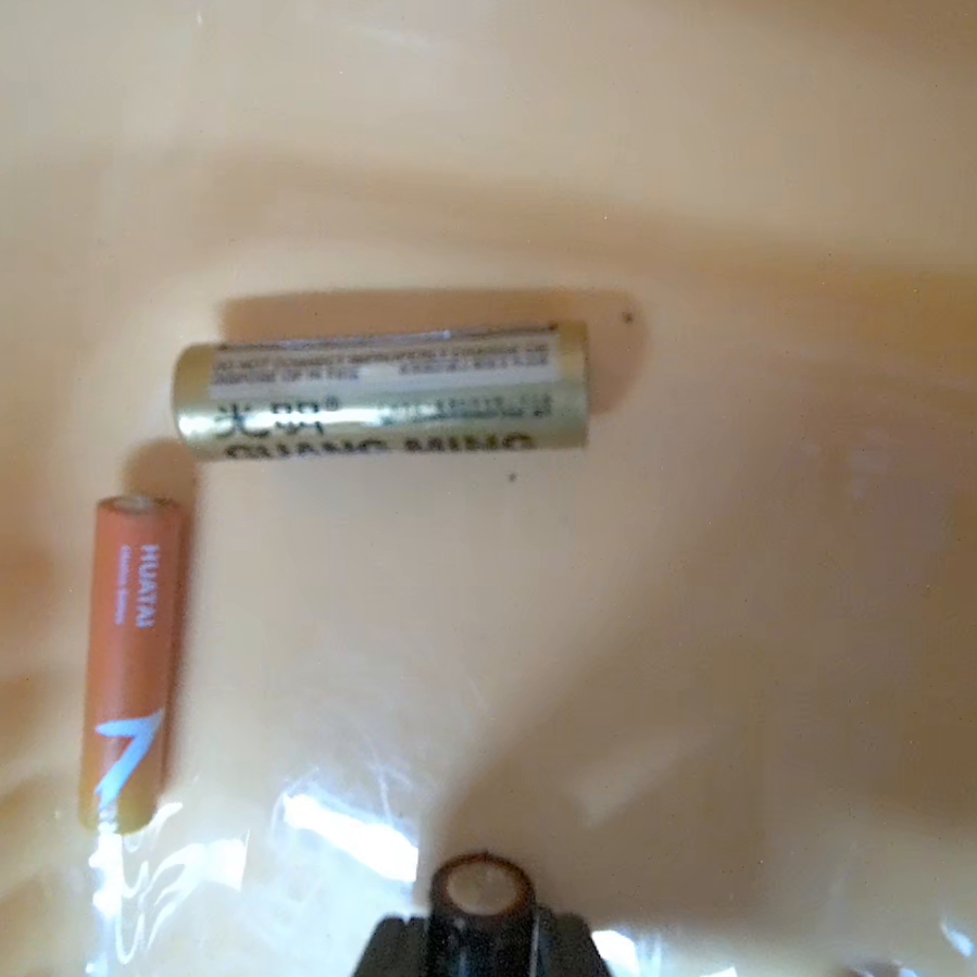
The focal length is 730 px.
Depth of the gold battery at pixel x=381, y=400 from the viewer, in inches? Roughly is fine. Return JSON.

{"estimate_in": 3}

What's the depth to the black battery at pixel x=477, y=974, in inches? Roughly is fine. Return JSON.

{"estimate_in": 3}

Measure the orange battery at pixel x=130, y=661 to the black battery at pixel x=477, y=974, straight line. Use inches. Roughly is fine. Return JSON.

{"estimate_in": 2}

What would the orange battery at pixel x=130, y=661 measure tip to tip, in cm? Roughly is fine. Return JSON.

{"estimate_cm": 5}

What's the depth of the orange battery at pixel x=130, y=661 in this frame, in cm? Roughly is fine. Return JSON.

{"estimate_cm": 10}

